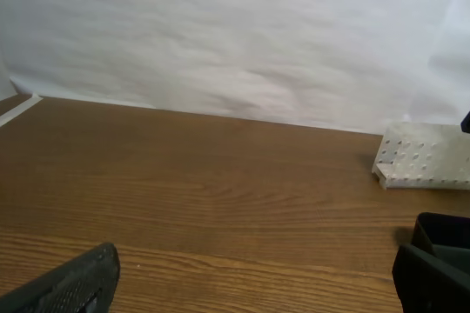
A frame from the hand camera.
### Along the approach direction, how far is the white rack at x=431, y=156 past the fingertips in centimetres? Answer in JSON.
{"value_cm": 34.0}

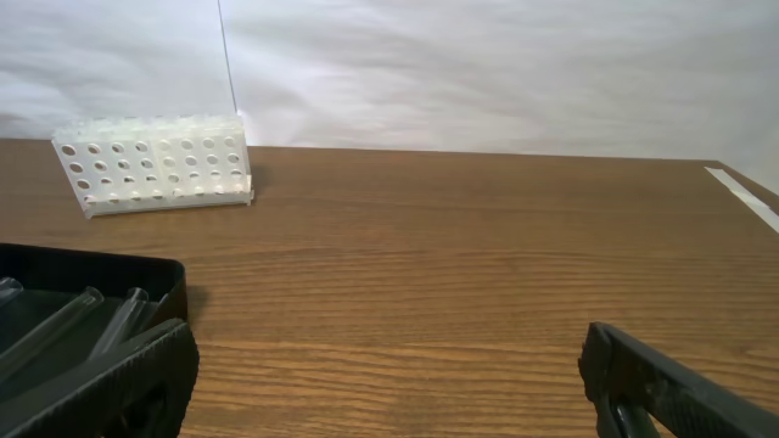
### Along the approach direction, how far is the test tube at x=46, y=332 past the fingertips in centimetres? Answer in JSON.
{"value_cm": 14.8}

